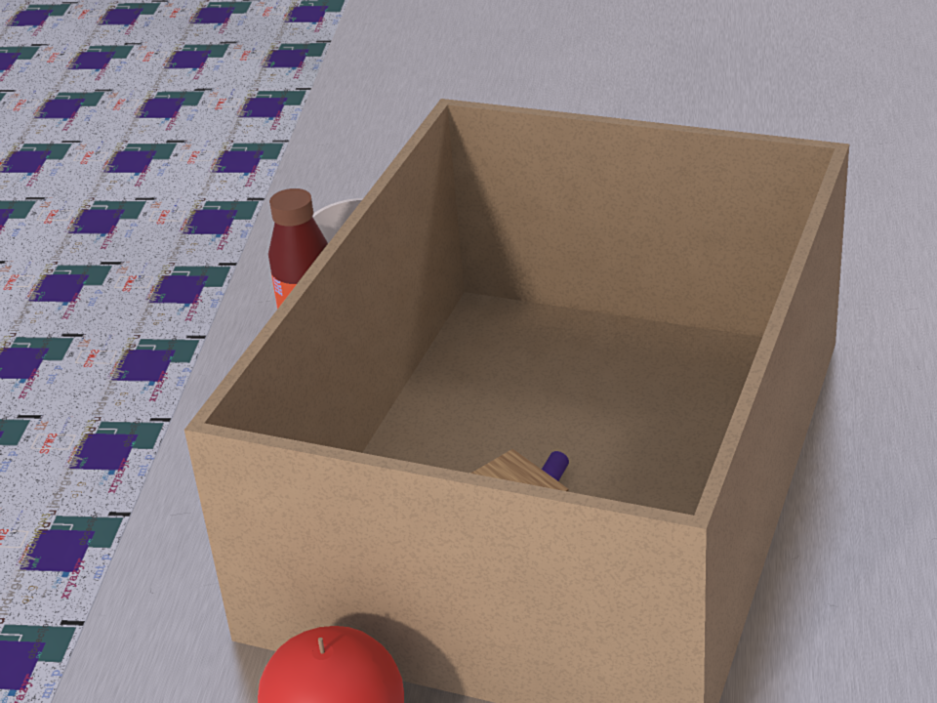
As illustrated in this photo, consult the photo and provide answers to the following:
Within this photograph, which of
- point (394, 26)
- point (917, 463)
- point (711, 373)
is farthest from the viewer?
point (394, 26)

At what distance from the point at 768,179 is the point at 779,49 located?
1.639 ft

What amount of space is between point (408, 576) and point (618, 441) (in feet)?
0.871

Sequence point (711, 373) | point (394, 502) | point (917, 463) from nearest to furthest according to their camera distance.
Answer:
1. point (394, 502)
2. point (917, 463)
3. point (711, 373)

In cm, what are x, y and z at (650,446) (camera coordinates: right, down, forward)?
(12.6, 6.6, 115.6)

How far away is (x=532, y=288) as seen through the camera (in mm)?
1298

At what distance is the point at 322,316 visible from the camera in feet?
3.524

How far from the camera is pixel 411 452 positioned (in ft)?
3.839

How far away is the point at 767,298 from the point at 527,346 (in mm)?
182

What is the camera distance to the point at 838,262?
118.2cm

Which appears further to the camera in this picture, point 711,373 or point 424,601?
point 711,373

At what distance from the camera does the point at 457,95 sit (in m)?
1.599

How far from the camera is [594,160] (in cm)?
120.9

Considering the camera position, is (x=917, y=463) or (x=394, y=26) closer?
(x=917, y=463)

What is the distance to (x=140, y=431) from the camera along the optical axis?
2242 millimetres

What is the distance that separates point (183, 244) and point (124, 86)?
0.587 m

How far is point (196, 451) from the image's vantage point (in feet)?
3.107

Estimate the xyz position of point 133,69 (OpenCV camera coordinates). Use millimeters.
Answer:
(-627, -527, 3121)

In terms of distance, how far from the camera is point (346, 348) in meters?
1.120

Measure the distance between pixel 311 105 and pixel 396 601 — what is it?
75.4cm

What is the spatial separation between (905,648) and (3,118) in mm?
2364

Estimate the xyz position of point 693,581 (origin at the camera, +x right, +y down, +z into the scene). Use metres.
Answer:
(0.117, 0.119, 0.868)
